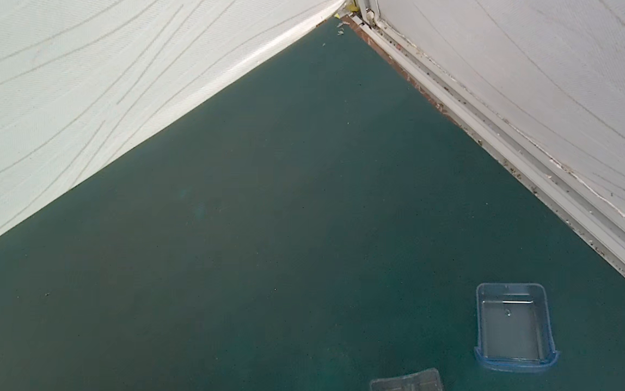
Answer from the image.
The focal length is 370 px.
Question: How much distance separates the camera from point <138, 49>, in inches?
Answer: Estimated at 20.6 inches.

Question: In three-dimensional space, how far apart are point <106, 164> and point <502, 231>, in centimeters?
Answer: About 55.9 centimeters apart.

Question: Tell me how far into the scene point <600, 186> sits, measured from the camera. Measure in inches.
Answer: 12.7 inches or so.

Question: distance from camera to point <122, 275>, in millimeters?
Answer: Depth: 466 millimeters.

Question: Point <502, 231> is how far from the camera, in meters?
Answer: Roughly 0.320 meters.

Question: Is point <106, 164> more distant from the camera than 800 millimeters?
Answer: No.

